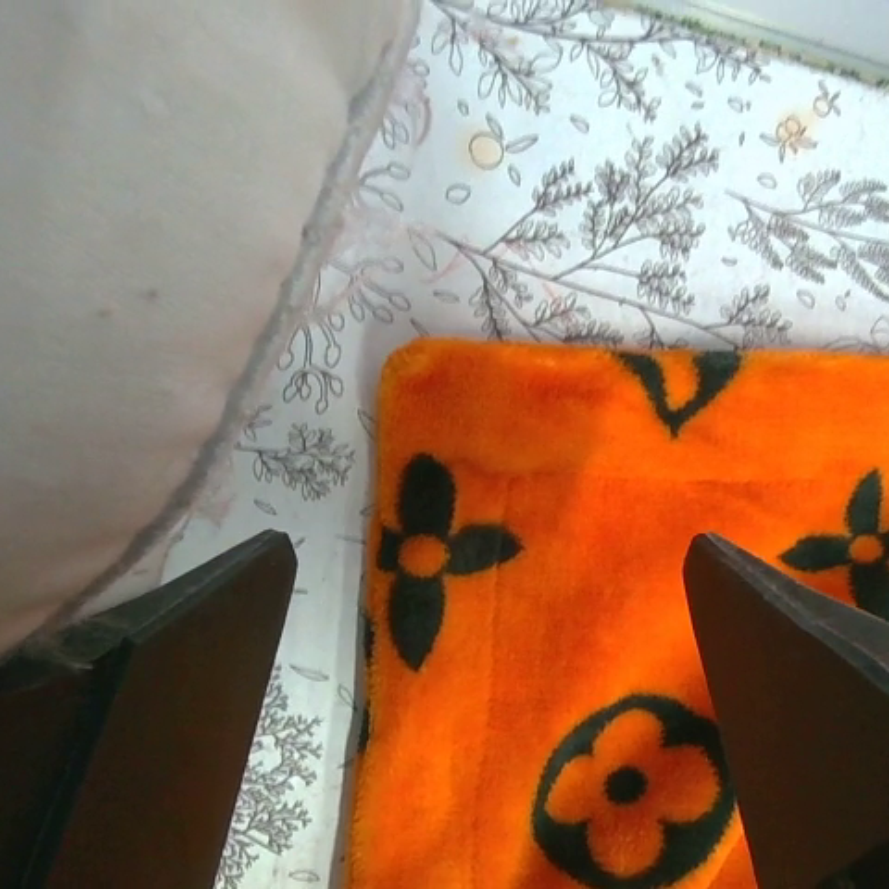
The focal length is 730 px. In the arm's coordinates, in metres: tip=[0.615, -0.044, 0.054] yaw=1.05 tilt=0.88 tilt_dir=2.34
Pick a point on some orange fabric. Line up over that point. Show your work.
Orange fabric: pixel (543, 754)
Spot straight below the gripper: (443, 517)
Offset right in the image ≈ 0.028 m
Offset up in the image ≈ -0.066 m
Image right, in the arm's axes = (cos(yaw), sin(yaw)) = (cos(1.05), sin(1.05)) = (0.498, 0.867)
Image up, in the arm's axes = (-sin(yaw), cos(yaw)) = (-0.867, 0.498)
Move = offset right · image right + offset up · image up = 0.028 · (0.498, 0.867) + (-0.066) · (-0.867, 0.498) = (0.071, -0.009) m
New position = tip + move = (0.615, -0.044) + (0.071, -0.009) = (0.686, -0.053) m
Distance to move = √(0.071² + (-0.009)²) = 0.072 m
Lined up before moving (within 0.02 m)? 0.072 ≥ 0.02, so no
